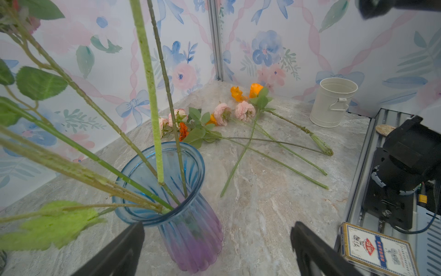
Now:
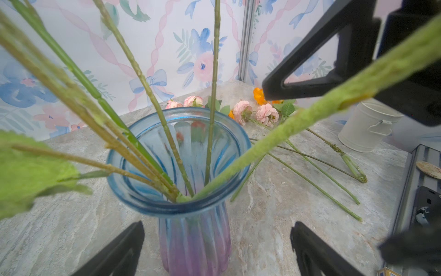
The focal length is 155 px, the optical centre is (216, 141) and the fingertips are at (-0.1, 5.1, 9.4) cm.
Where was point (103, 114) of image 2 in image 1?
[105, 177]
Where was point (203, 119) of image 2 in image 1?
[172, 149]
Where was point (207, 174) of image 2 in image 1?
[184, 187]
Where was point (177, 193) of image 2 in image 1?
[161, 208]
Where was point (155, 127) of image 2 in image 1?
[140, 164]
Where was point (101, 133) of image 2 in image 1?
[104, 189]
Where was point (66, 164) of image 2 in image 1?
[90, 210]
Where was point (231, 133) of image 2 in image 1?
[193, 156]
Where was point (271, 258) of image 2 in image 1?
[257, 234]
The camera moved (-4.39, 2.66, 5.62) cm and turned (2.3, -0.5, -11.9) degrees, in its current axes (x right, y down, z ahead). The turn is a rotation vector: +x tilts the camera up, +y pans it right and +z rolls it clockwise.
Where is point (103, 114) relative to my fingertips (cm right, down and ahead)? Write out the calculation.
Same point in image 1: (105, 177)
Lens distortion: small, but non-square pixels can throw off triangulation
Depth by eye ≈ 7.8 cm
Right of the camera = (x - centre x) · depth / focal length = (103 - 216) · 7.8 / 155 = -5.7 cm
Down from the camera = (y - centre y) · depth / focal length = (114 - 141) · 7.8 / 155 = -1.4 cm
From the fingertips = (right, down, depth) - fingertips = (-5.7, -1.4, 7.8) - (-0.1, 5.1, 9.4) = (-5.6, -6.5, -1.6) cm
Between the fingers? no
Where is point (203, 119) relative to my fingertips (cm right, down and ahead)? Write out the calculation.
Same point in image 1: (172, 149)
Lens distortion: small
Without the rotation = (172, 149) rotated by (-2.3, 0.5, 11.9) degrees = (172, 146)
Disparity in x = 172 - 203 = -31 px
Pixels from centre = 172 - 216 = -44 px
Depth = (focal length · move right - pixels from centre · move ahead) / disparity = (155 · (-4.39) - (-44) · 5.62) / (-31) = (-680.45 - (-247.28)) / (-31) = -433.17 / (-31) = 14.0 cm
Right of the camera = (x - centre x) · depth / focal length = (203 - 216) · 14.0 / 155 = -1.2 cm
Down from the camera = (y - centre y) · depth / focal length = (119 - 141) · 14.0 / 155 = -2.0 cm
From the fingertips = (right, down, depth) - fingertips = (-1.2, -2.0, 14.0) - (-0.1, 5.1, 9.4) = (-1.1, -7.1, 4.6) cm
Between the fingers? no
